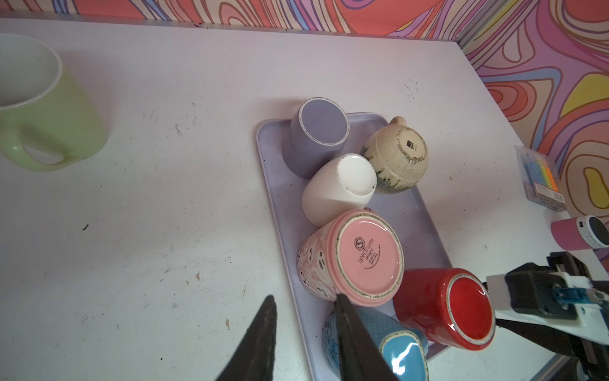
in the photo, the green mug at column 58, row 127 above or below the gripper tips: above
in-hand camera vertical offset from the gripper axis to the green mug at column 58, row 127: 42 millimetres up
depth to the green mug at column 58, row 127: 214 millimetres
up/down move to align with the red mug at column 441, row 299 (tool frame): 133 millimetres down
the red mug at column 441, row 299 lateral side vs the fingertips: right
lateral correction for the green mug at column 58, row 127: left
